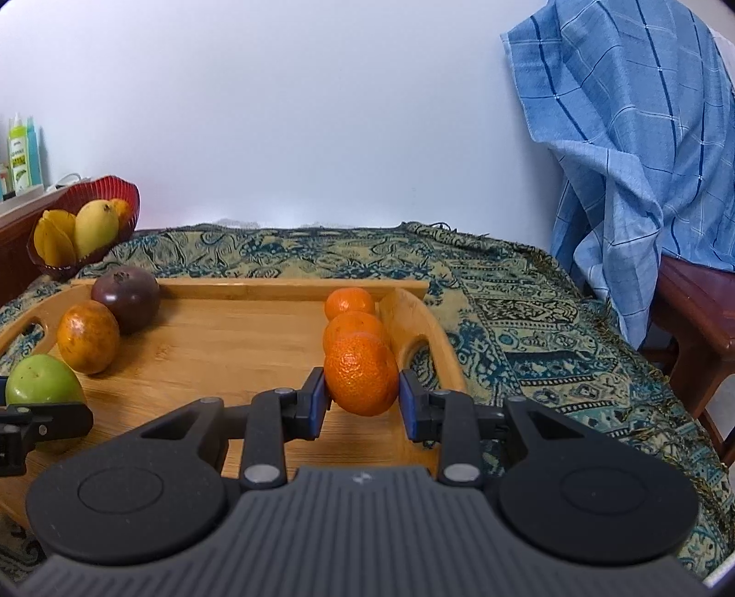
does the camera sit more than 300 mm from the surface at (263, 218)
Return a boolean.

True

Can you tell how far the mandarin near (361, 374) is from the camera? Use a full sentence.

The z-distance from the camera to the mandarin near (361, 374) is 132 mm.

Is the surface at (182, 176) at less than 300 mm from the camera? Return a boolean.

False

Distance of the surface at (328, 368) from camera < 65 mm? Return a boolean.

False

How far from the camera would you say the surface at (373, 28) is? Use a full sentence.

The photo places the surface at (373, 28) at a depth of 462 mm.

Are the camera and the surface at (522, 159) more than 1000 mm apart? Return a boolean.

False

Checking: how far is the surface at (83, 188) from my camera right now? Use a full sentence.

Judging by eye, the surface at (83, 188) is 453 mm from the camera.

